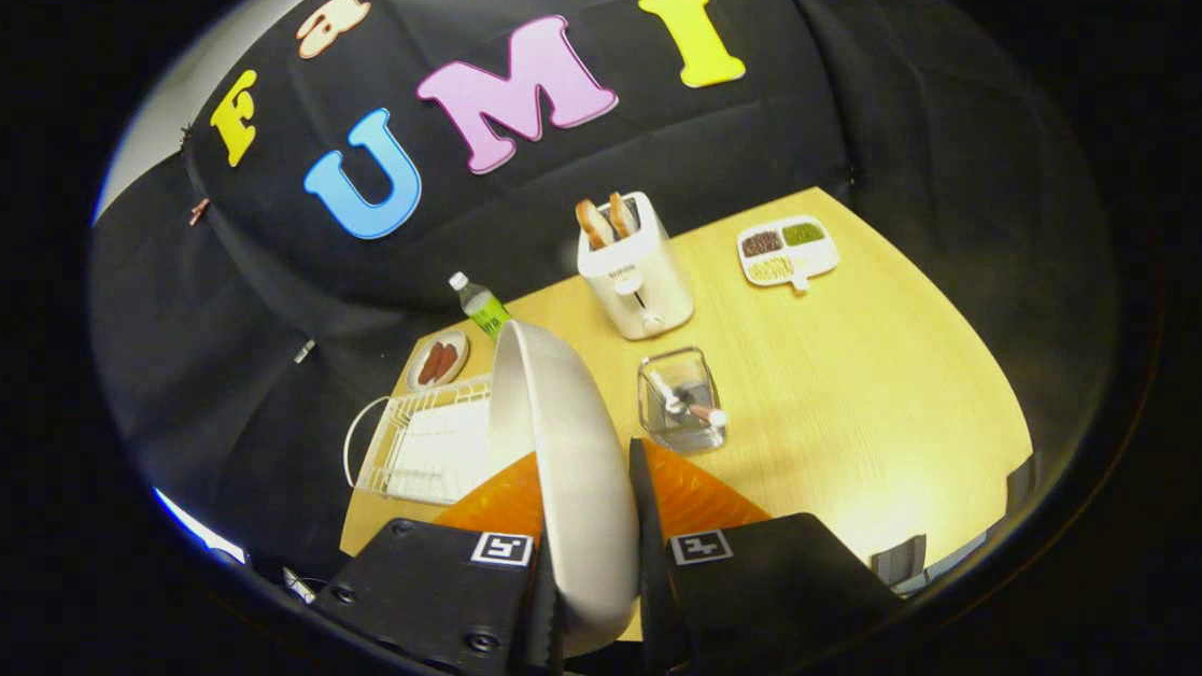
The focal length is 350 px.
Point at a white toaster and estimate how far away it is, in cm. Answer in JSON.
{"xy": [636, 279], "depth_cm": 43.7}
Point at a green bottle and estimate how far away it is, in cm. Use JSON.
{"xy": [483, 308], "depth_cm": 57.1}
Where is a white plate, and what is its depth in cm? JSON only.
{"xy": [450, 338], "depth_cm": 78.5}
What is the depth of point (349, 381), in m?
0.948
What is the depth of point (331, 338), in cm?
89.7
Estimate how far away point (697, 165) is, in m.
0.698
